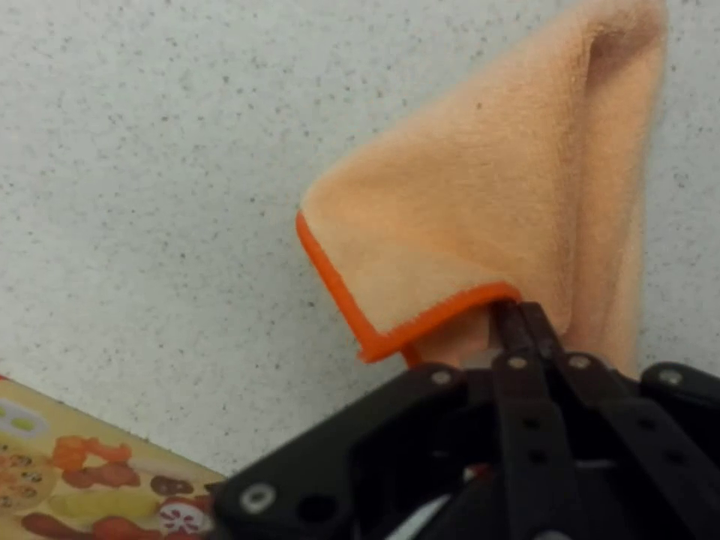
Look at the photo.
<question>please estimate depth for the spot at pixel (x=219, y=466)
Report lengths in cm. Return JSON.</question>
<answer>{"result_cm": 26.8}</answer>
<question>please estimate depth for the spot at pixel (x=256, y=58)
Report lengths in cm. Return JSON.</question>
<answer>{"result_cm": 20.4}</answer>
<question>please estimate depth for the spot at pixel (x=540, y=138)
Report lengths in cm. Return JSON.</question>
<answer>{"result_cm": 17.3}</answer>
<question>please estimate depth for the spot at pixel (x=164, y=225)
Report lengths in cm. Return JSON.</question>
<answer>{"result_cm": 23.1}</answer>
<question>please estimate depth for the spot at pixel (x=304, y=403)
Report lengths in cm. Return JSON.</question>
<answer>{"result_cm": 25.2}</answer>
